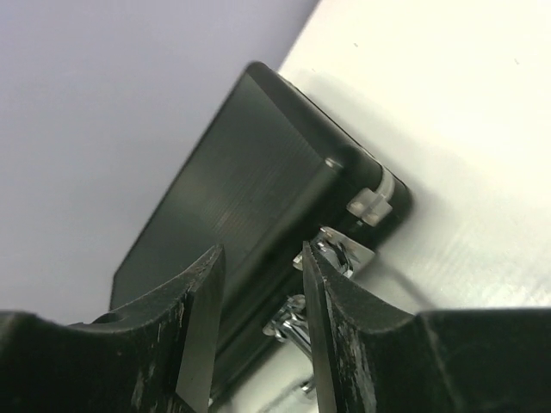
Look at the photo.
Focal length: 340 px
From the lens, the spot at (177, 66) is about 41.4 cm away.
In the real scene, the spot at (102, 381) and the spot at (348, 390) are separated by 4.3 cm, point to point.
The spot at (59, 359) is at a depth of 4.1 cm.
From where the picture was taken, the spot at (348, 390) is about 6.4 cm away.
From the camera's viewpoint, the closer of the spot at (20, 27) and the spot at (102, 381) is the spot at (102, 381).
